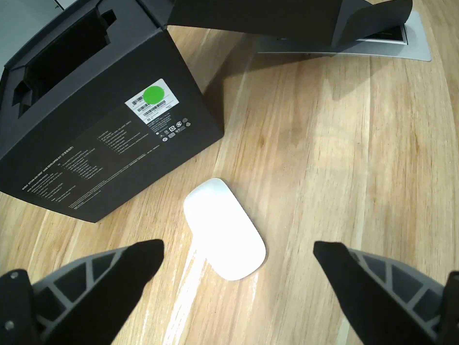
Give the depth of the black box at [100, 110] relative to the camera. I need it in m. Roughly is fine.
0.19 meters
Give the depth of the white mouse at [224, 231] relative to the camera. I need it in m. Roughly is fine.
0.25 meters
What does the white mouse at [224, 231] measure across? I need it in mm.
64 millimeters
